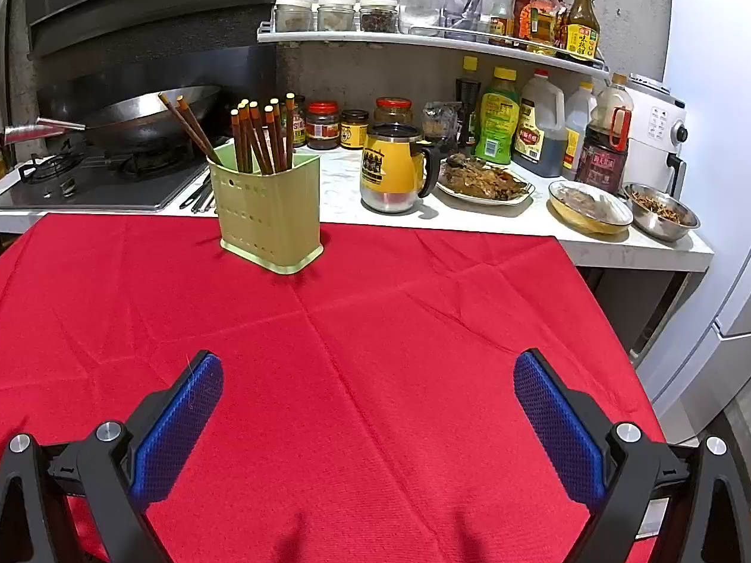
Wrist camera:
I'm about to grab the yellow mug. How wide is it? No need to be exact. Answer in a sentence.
The real width of the yellow mug is roughly 12 cm.
